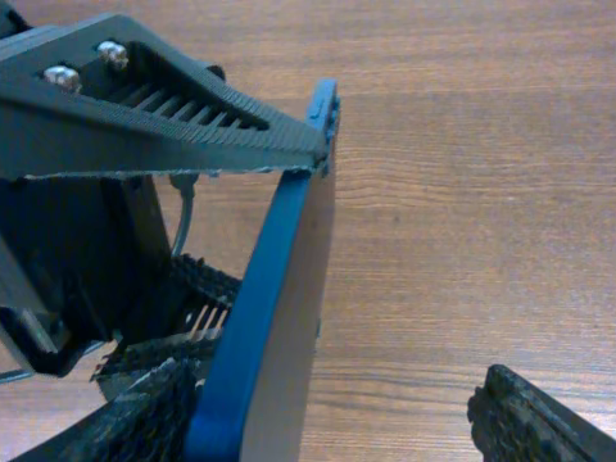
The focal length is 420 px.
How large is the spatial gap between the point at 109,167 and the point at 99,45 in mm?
39

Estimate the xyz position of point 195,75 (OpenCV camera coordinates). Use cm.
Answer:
(-3.2, -4.5, 12.2)

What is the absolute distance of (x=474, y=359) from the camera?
0.313m

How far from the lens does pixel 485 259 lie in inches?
12.96

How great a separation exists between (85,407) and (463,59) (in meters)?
0.445

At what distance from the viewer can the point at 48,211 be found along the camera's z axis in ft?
0.423

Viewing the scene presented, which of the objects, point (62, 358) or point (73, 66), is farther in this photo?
point (62, 358)

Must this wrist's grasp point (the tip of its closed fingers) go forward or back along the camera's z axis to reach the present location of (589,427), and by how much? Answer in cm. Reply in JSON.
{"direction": "back", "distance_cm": 3.4}

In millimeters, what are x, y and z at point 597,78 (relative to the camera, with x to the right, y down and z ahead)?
(260, -137, 350)

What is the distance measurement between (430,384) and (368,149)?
0.663 feet

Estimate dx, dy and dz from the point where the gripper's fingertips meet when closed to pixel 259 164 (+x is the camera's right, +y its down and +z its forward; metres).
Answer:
(-0.019, -0.051, 0.012)

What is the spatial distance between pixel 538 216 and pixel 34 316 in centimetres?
34.0

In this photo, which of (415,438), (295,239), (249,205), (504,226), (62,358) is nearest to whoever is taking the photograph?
(295,239)

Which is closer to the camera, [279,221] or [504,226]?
[279,221]

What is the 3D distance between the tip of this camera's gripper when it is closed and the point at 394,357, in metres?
0.246

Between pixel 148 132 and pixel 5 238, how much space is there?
0.169ft

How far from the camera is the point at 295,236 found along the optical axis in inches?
3.89

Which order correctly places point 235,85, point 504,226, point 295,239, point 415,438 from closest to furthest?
point 295,239 < point 415,438 < point 504,226 < point 235,85

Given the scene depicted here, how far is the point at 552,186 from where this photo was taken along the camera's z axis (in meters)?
0.334

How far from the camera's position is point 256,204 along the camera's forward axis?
0.372 m

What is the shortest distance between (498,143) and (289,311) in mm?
320

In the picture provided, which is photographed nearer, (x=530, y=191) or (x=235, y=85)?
(x=530, y=191)

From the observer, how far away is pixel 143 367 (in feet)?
0.498

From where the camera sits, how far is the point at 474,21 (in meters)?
0.381

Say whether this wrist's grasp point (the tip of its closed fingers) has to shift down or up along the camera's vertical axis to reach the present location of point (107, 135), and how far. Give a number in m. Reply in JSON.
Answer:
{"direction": "up", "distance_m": 0.056}

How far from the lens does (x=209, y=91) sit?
0.119m

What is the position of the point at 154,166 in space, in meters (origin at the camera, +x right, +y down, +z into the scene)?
(-0.037, -0.016, 0.104)
